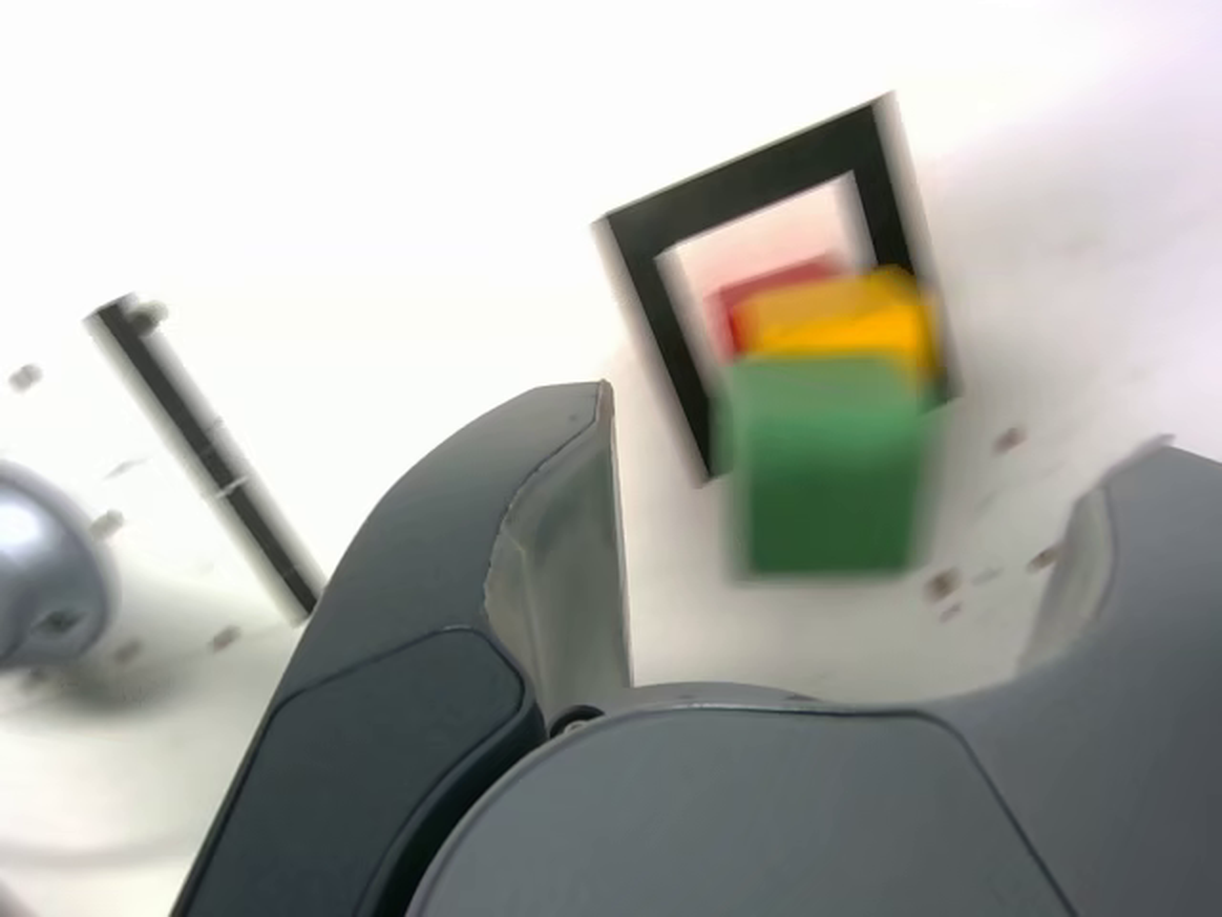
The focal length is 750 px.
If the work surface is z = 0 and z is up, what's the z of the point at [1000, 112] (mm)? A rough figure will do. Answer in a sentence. It's 0 mm up.
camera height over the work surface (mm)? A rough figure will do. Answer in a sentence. It's 259 mm up.
